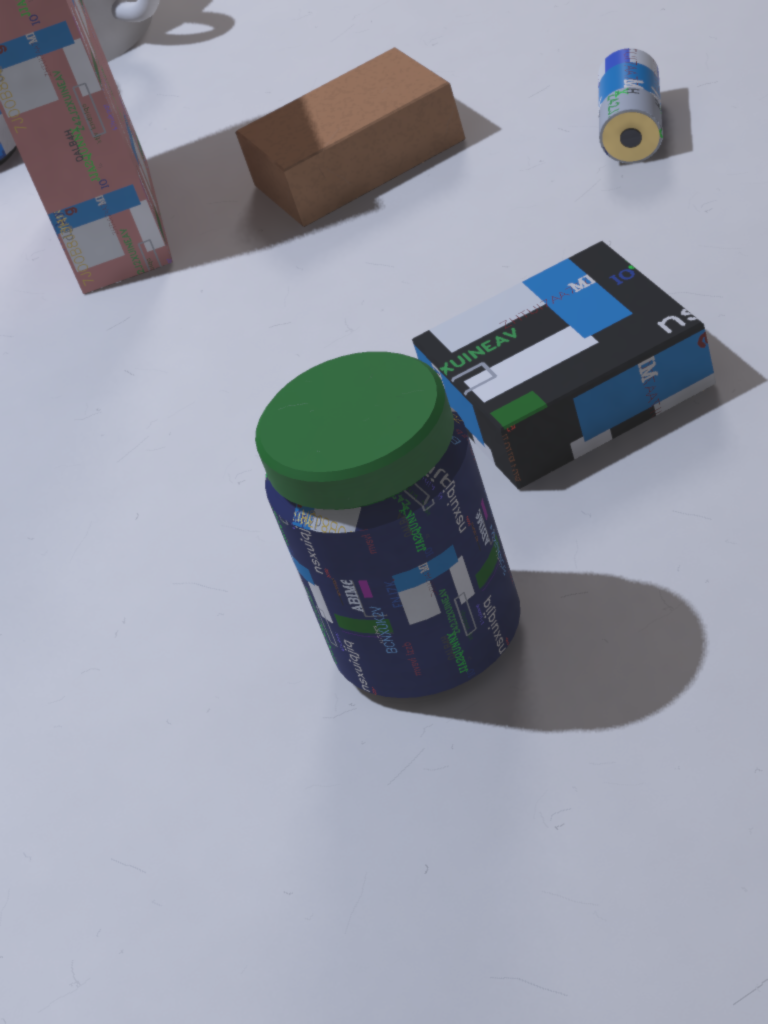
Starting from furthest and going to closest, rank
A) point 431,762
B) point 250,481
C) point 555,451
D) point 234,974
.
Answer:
1. point 250,481
2. point 555,451
3. point 431,762
4. point 234,974

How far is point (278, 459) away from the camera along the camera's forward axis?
589 mm

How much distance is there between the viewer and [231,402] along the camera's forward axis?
2.582 ft

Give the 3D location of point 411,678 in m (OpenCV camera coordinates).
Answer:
(0.009, 0.052, 0.628)

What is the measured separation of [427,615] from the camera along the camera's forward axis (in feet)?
2.006

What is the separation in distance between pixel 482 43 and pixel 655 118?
0.152 meters

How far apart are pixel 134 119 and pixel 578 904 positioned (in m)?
0.543

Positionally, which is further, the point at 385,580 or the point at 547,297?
the point at 547,297

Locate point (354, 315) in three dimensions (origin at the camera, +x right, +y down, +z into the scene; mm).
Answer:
(-12, -79, 809)

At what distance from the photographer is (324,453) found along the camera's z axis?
1.921ft

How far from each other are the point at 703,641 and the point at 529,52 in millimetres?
394

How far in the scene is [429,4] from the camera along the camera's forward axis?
0.988 metres

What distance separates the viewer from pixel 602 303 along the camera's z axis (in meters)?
0.722

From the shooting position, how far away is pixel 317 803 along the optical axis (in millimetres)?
620

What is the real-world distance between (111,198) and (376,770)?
0.329 meters

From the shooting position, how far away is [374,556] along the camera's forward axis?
0.594 metres
